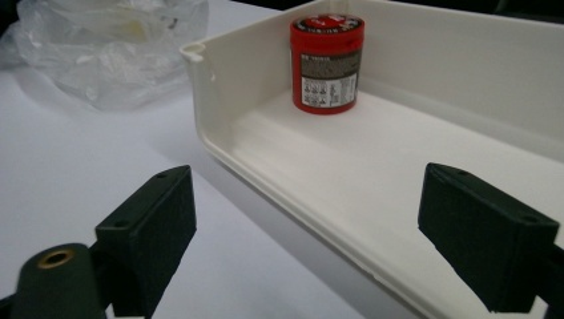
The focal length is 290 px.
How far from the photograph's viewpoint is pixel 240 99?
10.54 inches

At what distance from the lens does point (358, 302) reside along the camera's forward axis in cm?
15.2

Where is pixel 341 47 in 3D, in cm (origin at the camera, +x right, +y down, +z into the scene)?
(4.9, -9.2, 23.8)

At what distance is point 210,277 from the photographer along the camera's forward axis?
0.546 feet

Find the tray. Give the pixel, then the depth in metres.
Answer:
(212, 100), 0.212 metres

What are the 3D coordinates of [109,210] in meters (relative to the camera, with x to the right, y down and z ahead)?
(-0.124, 0.037, 0.207)

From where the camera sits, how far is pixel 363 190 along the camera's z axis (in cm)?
20.7

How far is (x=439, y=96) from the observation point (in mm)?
274

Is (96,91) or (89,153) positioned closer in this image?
(89,153)

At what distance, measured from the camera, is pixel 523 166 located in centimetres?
21.7

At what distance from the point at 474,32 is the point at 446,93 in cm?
5.5

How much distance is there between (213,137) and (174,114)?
0.325ft

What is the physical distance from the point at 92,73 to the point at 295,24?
234 mm

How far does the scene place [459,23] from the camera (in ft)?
0.78

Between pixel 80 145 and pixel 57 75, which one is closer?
pixel 80 145

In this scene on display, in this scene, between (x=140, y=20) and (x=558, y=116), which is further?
(x=140, y=20)

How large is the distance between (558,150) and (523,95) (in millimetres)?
49

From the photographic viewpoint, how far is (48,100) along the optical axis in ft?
1.11

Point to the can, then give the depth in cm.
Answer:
[326,63], 24.6 cm
